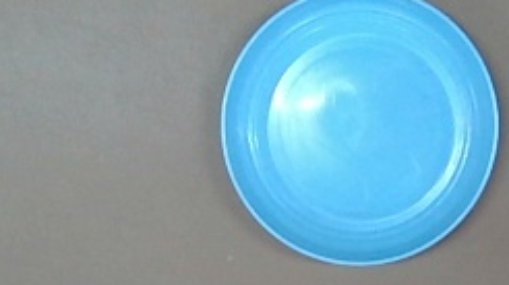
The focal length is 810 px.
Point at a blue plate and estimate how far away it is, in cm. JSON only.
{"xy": [361, 118], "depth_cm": 59.2}
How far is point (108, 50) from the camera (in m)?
0.593
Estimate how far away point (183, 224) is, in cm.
61.3
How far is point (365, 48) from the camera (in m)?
0.583
